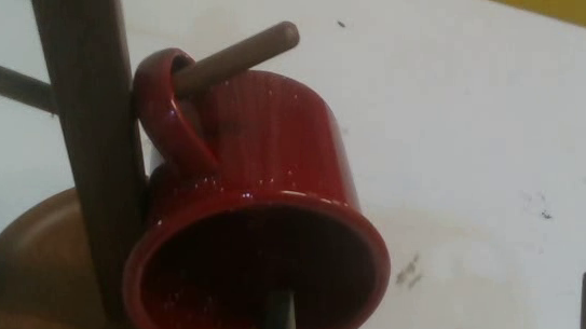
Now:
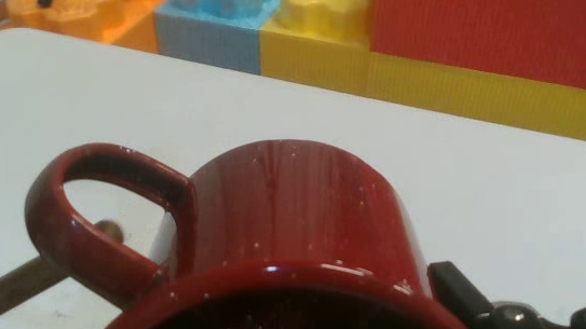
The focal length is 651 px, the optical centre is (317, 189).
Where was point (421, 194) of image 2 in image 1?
[462, 71]
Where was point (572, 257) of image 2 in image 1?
out of view
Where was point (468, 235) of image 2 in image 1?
[504, 110]
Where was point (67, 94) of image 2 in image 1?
out of view
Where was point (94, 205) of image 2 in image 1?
hidden
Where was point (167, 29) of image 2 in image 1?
out of view
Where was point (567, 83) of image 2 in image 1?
out of view
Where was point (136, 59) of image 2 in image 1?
out of view
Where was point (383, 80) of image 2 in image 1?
out of view
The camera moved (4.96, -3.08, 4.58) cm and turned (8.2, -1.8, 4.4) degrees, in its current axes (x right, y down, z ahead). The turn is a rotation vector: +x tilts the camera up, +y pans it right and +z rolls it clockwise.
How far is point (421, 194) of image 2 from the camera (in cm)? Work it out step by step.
In image 1: (462, 71)
Lens distortion: small
Corrected for the turn = (462, 71) rotated by (-8.2, 1.8, -4.4) degrees = (475, 153)
Shift in x = 475 − 421 = 54 px
Pixels from centre = 475 − 317 = 158 px
Depth = (focal length × move right − pixels from centre × move ahead) ÷ shift = (651 × 4.96 − 158 × 4.58) ÷ 54 = (3228.96 − 723.64) ÷ 54 = 2505.32 ÷ 54 = 46.4 cm
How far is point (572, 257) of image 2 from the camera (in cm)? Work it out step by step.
In image 1: out of view, so can't triangulate
Estimated depth ≈ 42.1 cm
